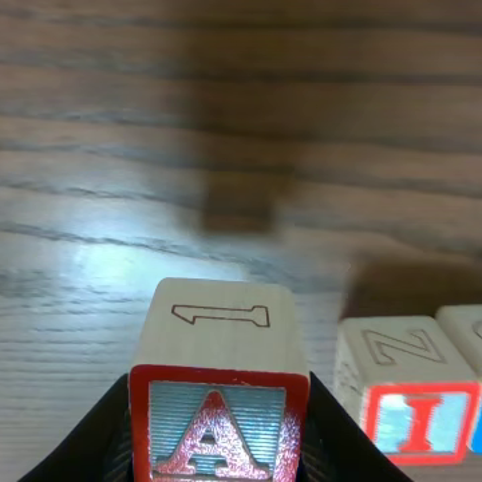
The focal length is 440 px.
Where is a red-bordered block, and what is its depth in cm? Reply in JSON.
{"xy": [418, 414], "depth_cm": 11.2}
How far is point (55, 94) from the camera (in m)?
0.11
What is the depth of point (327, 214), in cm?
12.4
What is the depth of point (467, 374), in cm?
11.0
